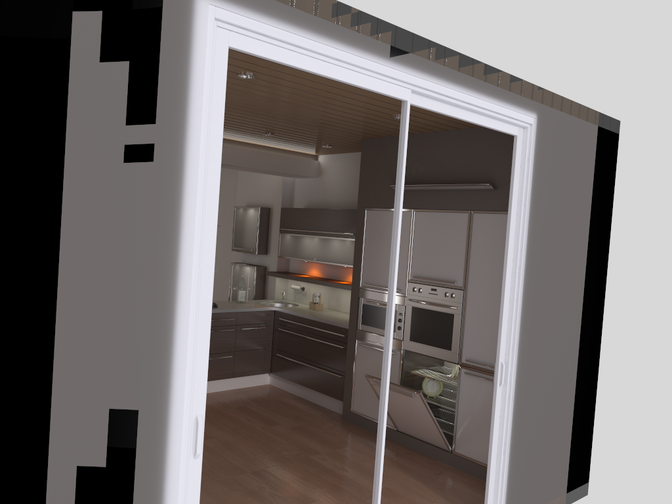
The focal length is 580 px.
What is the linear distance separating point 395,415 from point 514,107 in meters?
2.74

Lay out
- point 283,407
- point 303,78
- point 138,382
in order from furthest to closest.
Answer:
1. point 283,407
2. point 303,78
3. point 138,382

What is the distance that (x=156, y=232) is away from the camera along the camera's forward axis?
2047 mm

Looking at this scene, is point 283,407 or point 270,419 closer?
point 270,419

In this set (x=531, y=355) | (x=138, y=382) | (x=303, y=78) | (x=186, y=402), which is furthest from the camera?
(x=531, y=355)

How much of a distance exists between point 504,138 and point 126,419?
3407 millimetres

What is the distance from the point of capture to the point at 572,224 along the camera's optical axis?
13.3 ft

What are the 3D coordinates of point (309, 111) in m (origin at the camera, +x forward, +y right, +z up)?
(4.40, -0.20, 1.07)

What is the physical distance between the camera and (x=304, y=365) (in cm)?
616

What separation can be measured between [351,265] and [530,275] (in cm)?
253

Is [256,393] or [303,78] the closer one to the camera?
[303,78]

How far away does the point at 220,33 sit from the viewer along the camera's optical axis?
219cm

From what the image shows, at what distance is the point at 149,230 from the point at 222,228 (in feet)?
21.8

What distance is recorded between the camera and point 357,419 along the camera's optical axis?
5.47 metres

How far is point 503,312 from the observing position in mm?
3655

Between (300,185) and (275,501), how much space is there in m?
4.16

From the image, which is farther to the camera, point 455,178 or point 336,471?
point 455,178

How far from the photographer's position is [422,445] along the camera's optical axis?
4.88 metres

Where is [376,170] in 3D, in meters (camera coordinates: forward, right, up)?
(5.38, 0.37, 0.75)

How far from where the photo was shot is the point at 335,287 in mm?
6212

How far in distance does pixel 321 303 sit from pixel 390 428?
2.05 meters

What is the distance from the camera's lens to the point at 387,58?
2737 mm

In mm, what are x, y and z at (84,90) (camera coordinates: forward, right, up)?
(1853, -799, 513)
